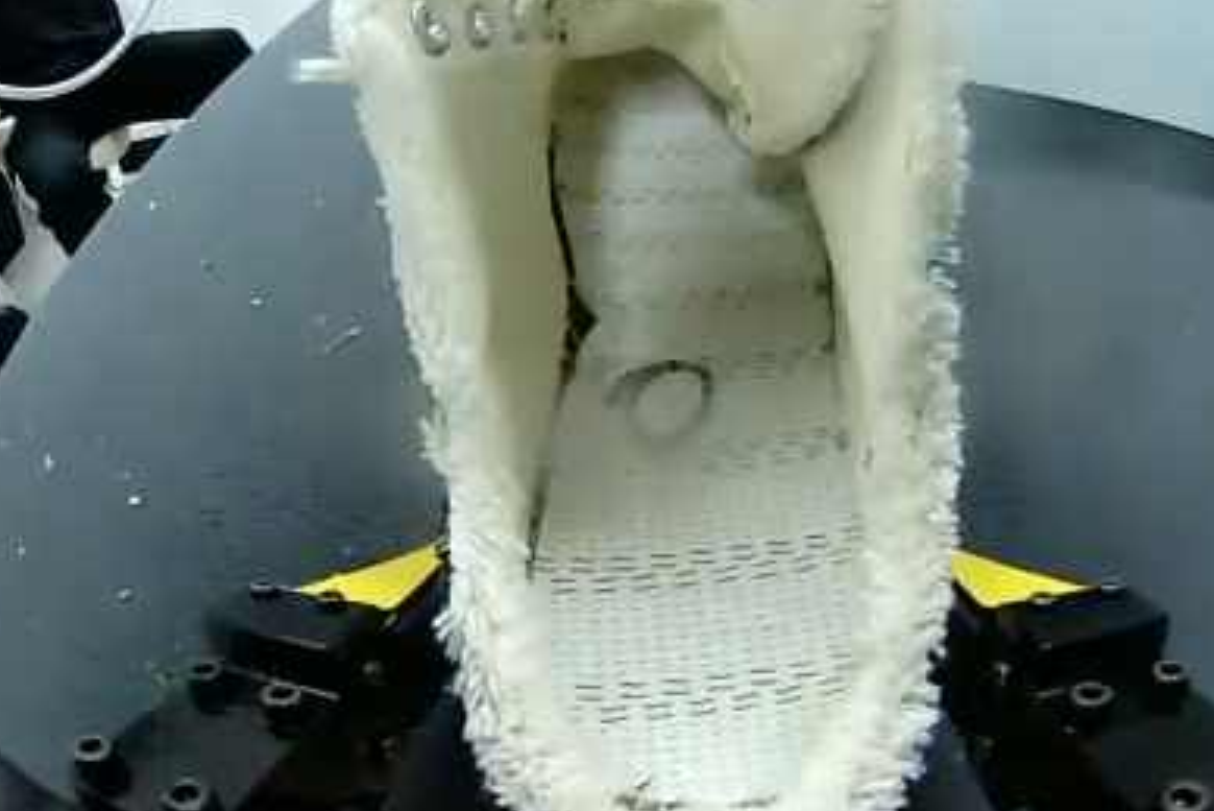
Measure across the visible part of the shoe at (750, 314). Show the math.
Physical span ≈ 6.9 cm
Edge pixels: (424, 373), (945, 279)
Span in the image = √((945 − 424)² + (373 − 279)²) = 529 px
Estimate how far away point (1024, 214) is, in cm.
22.6
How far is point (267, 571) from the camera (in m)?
0.111
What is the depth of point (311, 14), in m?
0.351
